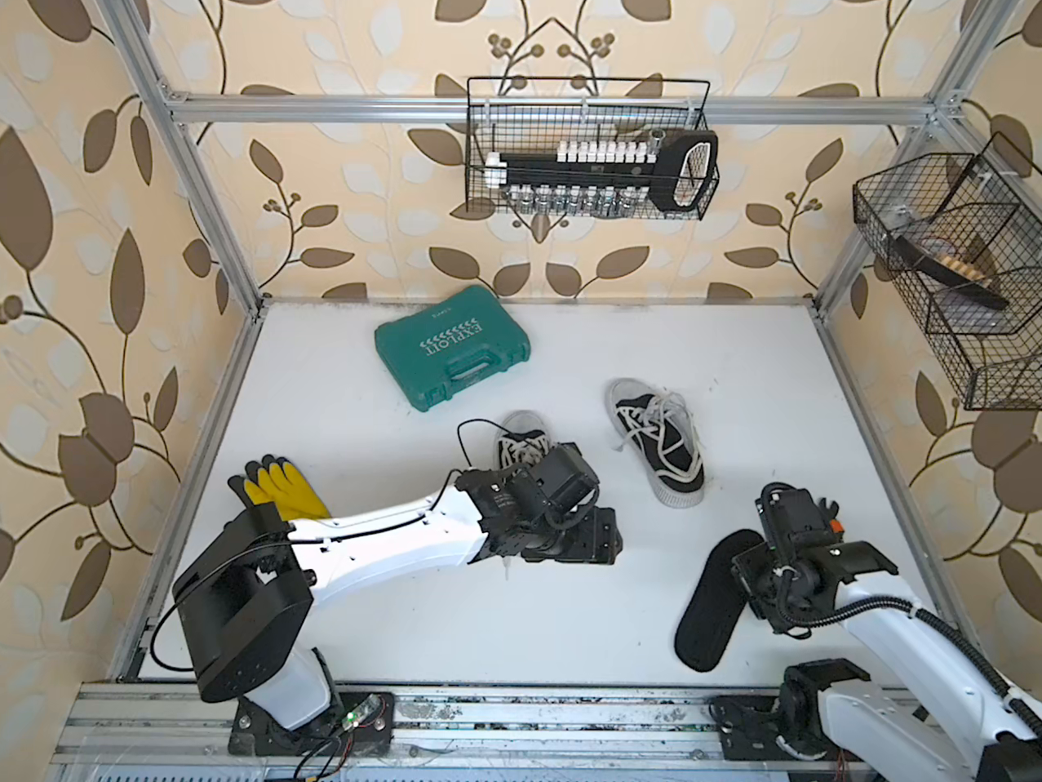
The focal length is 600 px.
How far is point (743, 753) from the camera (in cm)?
73.1
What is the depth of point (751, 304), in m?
1.252
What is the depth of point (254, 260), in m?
1.199
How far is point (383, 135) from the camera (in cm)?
98.1
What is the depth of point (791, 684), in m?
0.675
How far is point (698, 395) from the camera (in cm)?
109.2
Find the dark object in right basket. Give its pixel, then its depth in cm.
(901, 251), 78.3 cm
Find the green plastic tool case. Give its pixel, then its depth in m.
(444, 347), 1.089 m
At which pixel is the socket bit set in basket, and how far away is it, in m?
(676, 169), 0.850 m
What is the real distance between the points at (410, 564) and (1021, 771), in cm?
45.3
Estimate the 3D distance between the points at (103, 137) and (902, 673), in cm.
110.7
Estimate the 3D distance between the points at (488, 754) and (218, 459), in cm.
62.8
